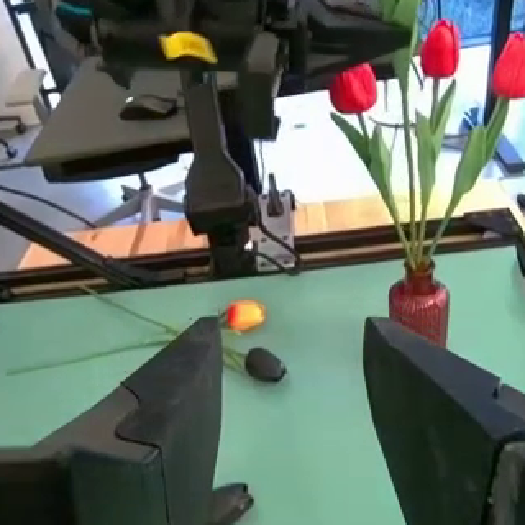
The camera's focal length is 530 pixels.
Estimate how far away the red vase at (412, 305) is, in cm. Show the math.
True span ≈ 5.6 cm
Endpoints: (389, 305), (448, 305)
Apparent span = 448 - 389 = 59 px
Depth = focal length · true span / apparent span = 530 · 5.6 / 59 = 50.3 cm
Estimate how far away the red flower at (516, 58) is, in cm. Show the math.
True span ≈ 4.5 cm
Endpoints: (516, 33), (516, 97)
Apparent span = 97 - 33 = 64 px
Depth = focal length · true span / apparent span = 530 · 4.5 / 64 = 37.3 cm
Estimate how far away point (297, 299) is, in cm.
67.4
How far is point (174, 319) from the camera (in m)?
0.676
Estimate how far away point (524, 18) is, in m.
3.358
